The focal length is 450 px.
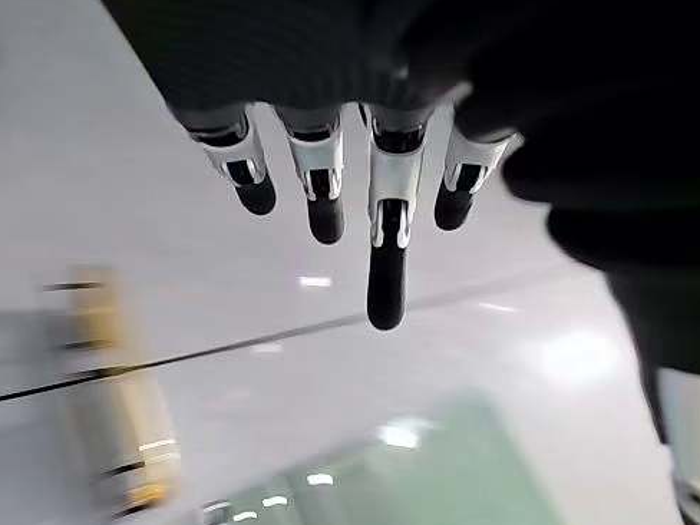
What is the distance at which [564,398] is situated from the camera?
0.901 m

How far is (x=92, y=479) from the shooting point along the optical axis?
1.754 feet

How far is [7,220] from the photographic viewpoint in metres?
0.658

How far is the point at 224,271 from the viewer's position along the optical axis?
0.753 m

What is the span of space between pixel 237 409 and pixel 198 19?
0.627 m

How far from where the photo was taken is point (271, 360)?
0.691 m

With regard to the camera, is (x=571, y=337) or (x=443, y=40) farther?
(x=571, y=337)

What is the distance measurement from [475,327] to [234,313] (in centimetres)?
47.0

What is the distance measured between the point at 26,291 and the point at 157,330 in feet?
0.538

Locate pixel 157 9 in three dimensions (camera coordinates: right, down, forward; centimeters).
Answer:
(-3.0, -3.9, 7.7)

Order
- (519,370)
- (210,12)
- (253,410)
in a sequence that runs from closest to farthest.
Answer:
1. (210,12)
2. (253,410)
3. (519,370)

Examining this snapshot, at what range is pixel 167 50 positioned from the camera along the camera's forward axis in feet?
0.280

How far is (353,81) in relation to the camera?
0.092 m

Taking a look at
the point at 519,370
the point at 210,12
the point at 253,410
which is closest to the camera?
the point at 210,12

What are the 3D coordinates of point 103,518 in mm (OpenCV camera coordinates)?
(-290, 302, 517)

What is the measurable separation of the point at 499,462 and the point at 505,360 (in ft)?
0.655

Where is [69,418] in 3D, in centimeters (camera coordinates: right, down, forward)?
(-34.7, 19.4, 56.0)

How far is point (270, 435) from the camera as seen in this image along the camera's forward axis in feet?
2.087

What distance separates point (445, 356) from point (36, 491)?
24.83 inches

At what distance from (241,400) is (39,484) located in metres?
0.246

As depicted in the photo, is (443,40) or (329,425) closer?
(443,40)

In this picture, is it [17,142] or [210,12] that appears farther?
[17,142]

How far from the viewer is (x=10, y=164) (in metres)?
0.700
